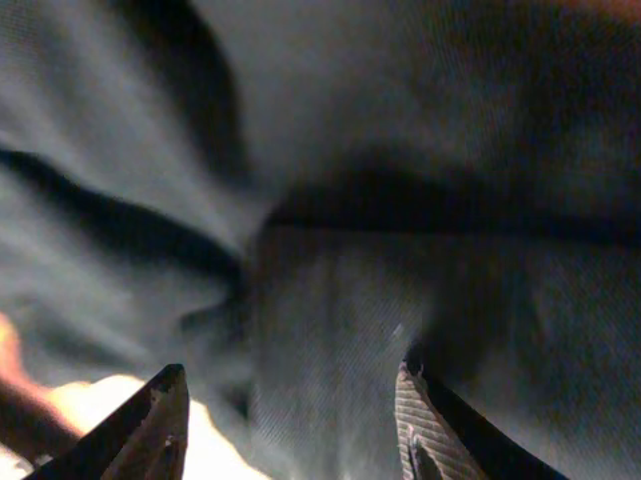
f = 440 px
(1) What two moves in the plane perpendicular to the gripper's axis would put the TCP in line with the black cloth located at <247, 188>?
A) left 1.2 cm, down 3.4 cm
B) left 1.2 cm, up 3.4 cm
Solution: B
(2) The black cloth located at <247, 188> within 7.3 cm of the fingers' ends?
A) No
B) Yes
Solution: B
